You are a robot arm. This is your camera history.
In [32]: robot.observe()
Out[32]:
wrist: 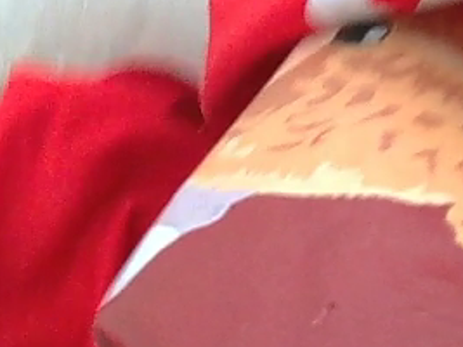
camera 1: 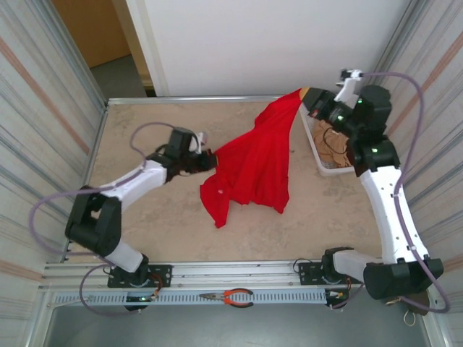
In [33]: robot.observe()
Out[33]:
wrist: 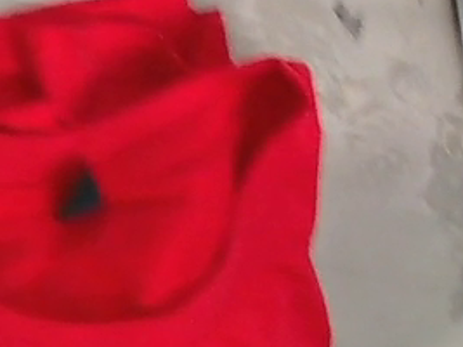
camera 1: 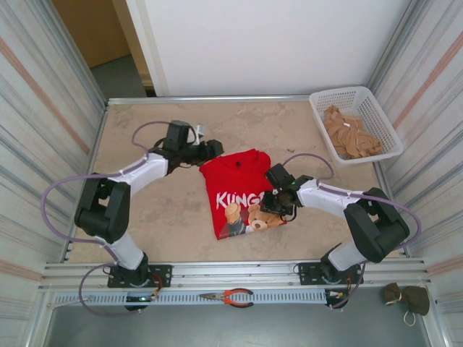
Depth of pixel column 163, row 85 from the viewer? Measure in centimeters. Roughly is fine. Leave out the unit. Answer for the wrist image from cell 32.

23

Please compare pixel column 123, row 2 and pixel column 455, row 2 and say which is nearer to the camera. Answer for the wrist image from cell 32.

pixel column 455, row 2

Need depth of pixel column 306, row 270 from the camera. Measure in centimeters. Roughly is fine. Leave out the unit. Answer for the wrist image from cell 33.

29

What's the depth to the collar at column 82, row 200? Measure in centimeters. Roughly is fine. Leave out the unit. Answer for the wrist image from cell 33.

21

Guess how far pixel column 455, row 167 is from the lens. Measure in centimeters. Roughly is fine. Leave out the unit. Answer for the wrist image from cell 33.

49

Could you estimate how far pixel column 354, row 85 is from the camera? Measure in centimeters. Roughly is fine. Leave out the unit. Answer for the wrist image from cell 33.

38

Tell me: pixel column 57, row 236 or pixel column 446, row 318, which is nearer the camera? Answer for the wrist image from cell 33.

pixel column 57, row 236

